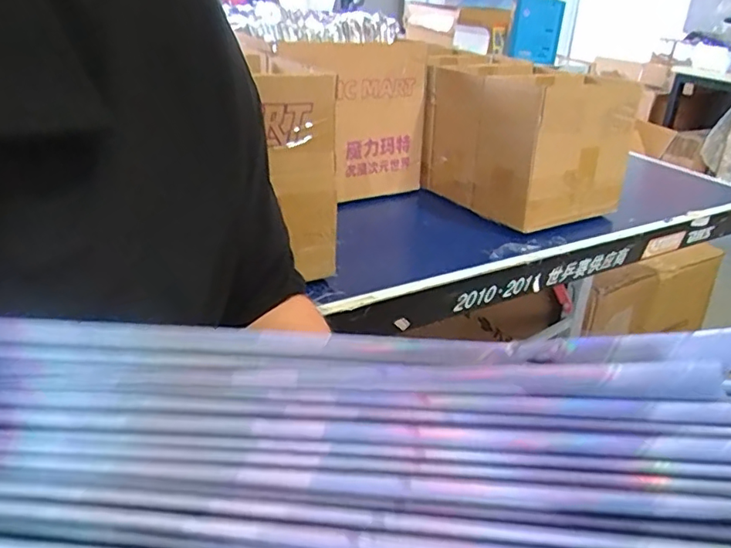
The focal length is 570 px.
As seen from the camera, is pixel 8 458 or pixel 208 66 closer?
pixel 8 458

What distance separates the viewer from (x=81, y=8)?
8.18 inches

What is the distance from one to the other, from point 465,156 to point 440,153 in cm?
5.6

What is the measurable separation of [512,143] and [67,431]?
0.71 m

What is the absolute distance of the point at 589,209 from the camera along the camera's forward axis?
815 mm

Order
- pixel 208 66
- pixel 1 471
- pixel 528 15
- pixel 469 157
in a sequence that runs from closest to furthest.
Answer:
1. pixel 1 471
2. pixel 208 66
3. pixel 469 157
4. pixel 528 15

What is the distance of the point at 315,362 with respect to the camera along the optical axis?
0.375 feet

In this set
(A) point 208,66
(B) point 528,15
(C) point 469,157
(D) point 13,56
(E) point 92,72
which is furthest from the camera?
(B) point 528,15

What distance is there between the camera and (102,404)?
0.411 ft

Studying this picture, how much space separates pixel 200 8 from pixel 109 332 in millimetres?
181

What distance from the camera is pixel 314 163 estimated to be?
585 mm

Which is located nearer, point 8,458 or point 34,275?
point 8,458

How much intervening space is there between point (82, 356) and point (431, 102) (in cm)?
81.7

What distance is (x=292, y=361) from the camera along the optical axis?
0.12 metres

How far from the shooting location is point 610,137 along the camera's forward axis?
78.5cm

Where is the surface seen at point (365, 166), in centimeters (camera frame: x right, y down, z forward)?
(0.2, -16.3, 86.9)

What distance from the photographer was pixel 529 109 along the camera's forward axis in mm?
717

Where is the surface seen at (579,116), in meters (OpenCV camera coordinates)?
(0.296, -0.218, 0.769)

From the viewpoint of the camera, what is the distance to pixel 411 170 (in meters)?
0.93

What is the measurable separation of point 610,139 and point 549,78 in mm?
136

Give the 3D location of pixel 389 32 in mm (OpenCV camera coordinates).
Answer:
(40, -387, 917)

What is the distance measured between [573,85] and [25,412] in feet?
2.72

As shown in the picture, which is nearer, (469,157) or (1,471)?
(1,471)
